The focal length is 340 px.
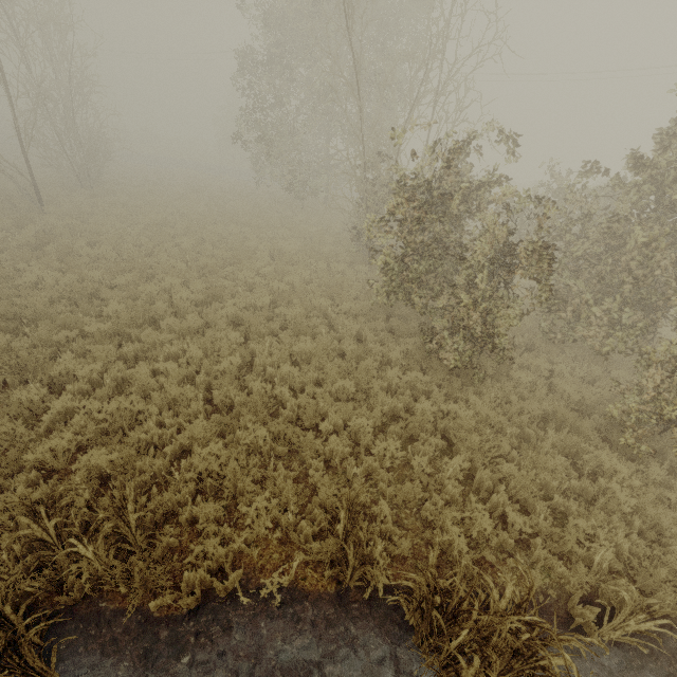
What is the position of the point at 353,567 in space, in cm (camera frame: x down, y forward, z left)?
(285, 421, -19)

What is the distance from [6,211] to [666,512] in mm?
24440

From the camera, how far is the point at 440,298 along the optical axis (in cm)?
805

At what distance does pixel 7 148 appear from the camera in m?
33.0

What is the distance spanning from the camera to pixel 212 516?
4914 mm

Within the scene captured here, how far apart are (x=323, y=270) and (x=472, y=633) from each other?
41.0 ft

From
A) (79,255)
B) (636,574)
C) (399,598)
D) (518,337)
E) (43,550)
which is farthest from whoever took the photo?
(79,255)

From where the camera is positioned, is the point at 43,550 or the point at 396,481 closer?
the point at 43,550

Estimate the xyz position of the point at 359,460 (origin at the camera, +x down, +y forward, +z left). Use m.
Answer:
(2.20, 6.09, -0.37)

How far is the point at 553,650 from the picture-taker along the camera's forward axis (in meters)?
4.18

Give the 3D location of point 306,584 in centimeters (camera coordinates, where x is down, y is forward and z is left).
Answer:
(326, 448, 43)

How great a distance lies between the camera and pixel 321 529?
16.8 feet

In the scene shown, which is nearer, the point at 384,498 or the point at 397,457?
the point at 384,498

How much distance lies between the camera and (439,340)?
833 cm

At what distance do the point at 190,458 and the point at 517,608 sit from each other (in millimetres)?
4719

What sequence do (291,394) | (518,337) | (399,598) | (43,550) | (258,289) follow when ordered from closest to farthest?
(399,598), (43,550), (291,394), (518,337), (258,289)

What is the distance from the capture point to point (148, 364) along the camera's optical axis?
7.53 meters

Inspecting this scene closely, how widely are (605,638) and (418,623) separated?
252 centimetres

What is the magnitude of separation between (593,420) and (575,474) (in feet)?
7.05

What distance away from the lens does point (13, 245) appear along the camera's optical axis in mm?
12523

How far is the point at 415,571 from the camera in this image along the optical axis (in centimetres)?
473

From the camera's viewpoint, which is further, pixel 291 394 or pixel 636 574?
pixel 291 394

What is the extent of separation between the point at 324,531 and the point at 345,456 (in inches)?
55.2
